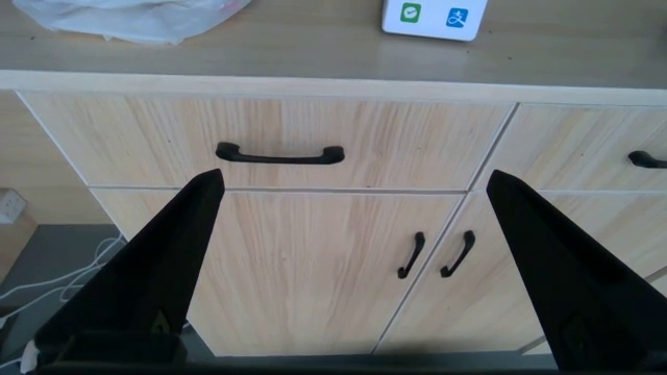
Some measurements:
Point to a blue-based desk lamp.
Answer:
not in frame
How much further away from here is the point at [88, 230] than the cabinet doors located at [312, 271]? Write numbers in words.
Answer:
seventy-one centimetres
